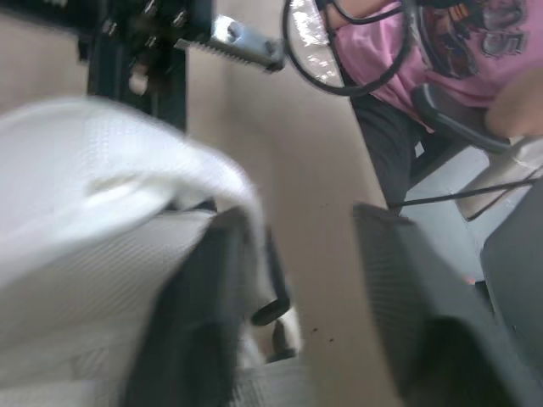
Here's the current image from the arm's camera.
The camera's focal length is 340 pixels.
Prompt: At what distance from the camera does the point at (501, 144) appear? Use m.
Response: 0.664 m or so.

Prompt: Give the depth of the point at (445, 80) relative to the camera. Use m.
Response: Looks like 0.729 m.

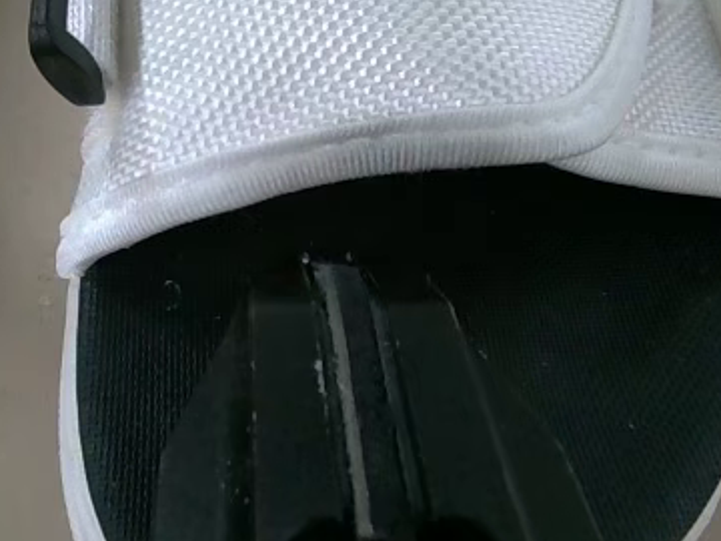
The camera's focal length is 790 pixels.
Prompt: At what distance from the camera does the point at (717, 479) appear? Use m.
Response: 0.110 m or so.

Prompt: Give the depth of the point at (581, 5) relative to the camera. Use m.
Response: Looks like 0.099 m.

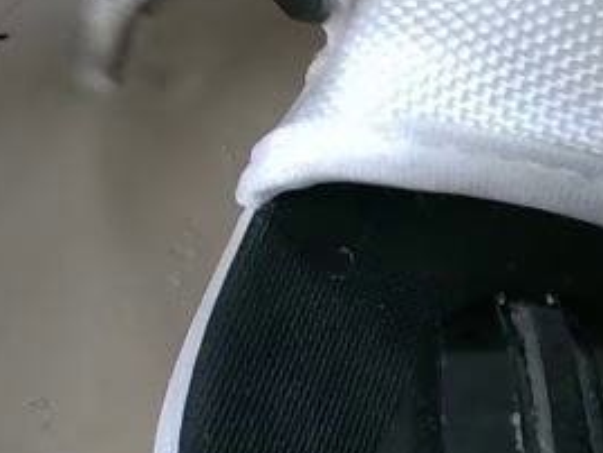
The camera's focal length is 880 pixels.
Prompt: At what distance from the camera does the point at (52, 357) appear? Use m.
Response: 0.117 m or so.

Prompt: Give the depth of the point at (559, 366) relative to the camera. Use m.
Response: Looks like 0.069 m.

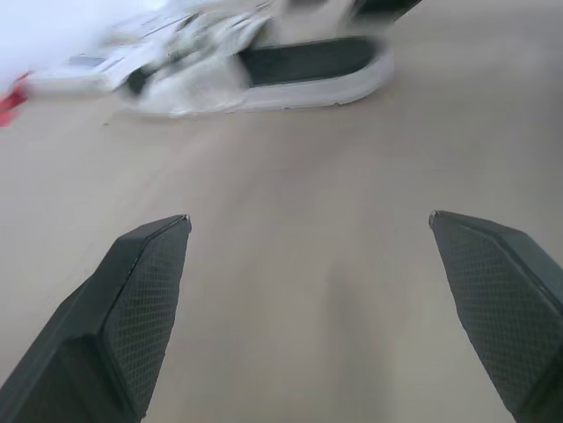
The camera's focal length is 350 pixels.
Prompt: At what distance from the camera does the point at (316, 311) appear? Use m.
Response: 0.158 m or so.

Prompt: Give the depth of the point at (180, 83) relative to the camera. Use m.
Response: Looks like 0.301 m.

